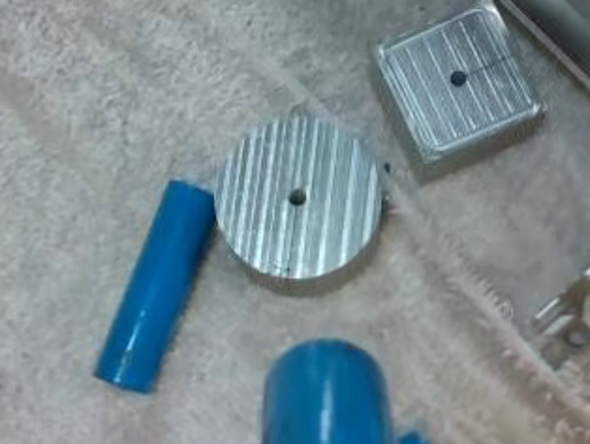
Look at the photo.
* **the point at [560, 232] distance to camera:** 356 millimetres
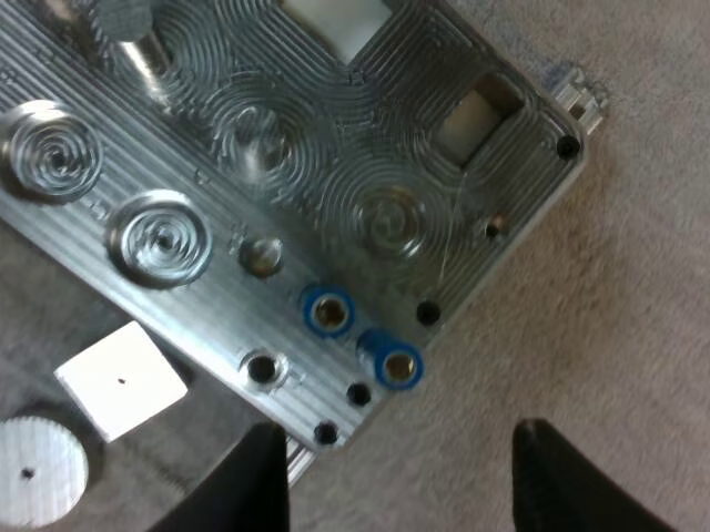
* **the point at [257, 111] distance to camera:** 267 millimetres
